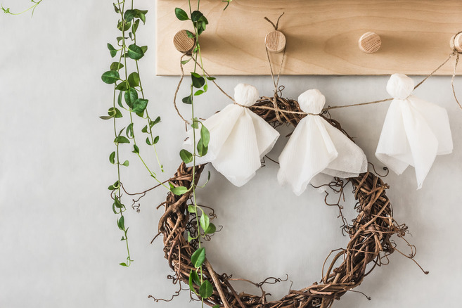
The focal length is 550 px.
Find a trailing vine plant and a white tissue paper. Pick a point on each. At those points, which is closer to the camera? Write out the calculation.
Trailing vine plant: pixel (138, 107), depth ≈ 68.1 cm
White tissue paper: pixel (412, 130), depth ≈ 77.8 cm
Depths: 68.1 < 77.8
Closer to the camera: trailing vine plant
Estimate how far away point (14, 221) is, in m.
0.847
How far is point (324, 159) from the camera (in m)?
0.776
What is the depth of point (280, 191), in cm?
85.5
